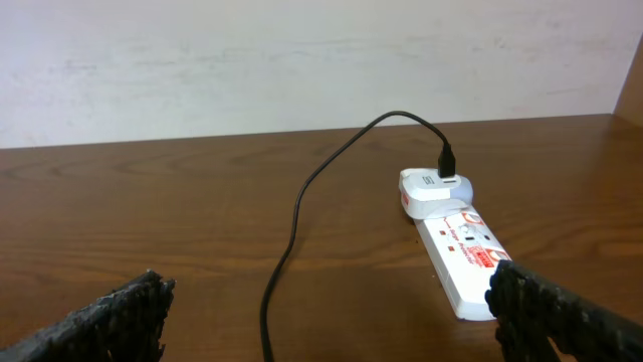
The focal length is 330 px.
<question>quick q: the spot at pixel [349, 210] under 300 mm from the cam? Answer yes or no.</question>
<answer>no</answer>
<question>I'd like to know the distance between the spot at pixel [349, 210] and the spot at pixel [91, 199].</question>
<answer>around 361 mm</answer>
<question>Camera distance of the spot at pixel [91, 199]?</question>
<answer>around 455 mm</answer>
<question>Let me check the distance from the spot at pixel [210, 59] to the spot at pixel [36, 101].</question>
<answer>around 332 mm</answer>
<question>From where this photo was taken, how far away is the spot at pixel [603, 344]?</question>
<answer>around 58 mm</answer>
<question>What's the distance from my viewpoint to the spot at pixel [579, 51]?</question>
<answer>around 553 mm</answer>
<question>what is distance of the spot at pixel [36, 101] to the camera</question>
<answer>around 581 mm</answer>
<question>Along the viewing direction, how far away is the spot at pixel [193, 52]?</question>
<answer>around 543 mm</answer>
